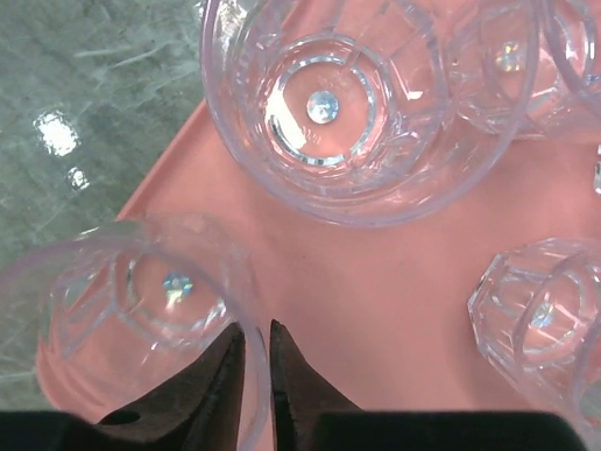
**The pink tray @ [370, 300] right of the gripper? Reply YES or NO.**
YES.

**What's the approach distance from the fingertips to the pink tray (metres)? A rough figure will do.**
0.05

